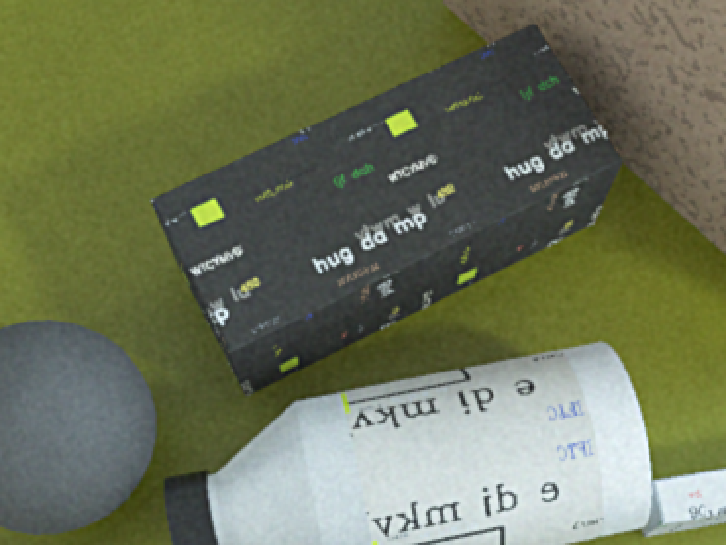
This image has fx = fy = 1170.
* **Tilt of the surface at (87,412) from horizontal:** 36 deg
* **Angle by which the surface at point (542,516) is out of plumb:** 40 deg
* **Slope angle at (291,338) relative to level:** 90 deg
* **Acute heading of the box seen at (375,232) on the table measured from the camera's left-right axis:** 28 deg
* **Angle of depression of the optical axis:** 69 deg
